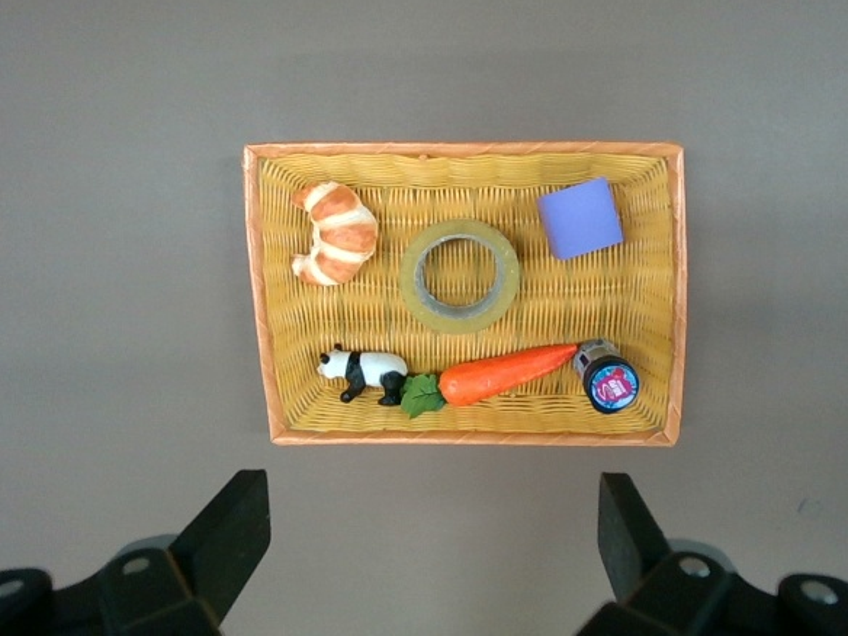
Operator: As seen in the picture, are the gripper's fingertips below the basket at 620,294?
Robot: yes
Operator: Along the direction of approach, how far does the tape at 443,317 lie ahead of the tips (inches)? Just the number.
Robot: 14.8
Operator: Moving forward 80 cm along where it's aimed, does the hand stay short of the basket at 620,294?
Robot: no
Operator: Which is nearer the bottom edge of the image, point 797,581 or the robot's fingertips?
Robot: point 797,581
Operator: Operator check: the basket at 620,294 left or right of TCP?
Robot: right
